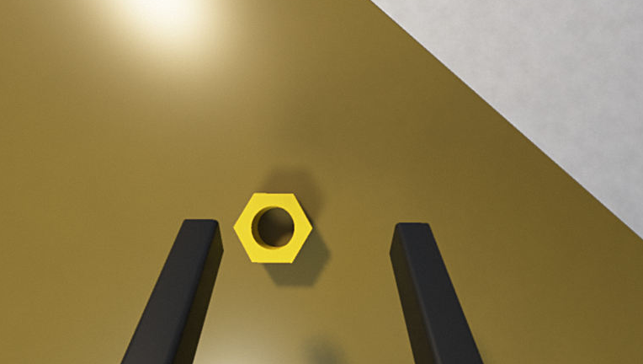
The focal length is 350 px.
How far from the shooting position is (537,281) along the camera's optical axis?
216 mm

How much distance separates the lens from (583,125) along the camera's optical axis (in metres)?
1.024

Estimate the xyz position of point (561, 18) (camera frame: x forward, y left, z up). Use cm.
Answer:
(106.1, -70.8, 48.2)

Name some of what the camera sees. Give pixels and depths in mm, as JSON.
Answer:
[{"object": "nut", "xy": [252, 232], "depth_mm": 200}]

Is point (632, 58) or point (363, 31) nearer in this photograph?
point (363, 31)

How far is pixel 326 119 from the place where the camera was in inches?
8.93

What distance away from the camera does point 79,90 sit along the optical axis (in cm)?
22.9

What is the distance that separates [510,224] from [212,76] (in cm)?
21.0

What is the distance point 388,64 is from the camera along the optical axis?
23.1 cm

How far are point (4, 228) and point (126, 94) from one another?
0.112 metres

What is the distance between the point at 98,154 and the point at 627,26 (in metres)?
1.402

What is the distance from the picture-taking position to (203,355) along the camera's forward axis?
21.0cm

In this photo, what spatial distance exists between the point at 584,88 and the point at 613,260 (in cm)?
105.5

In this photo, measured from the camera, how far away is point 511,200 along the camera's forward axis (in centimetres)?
22.1

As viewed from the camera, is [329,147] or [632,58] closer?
[329,147]

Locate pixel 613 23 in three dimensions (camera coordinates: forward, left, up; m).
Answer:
(1.059, -0.857, 0.466)

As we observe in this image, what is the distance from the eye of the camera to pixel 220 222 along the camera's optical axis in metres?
0.219
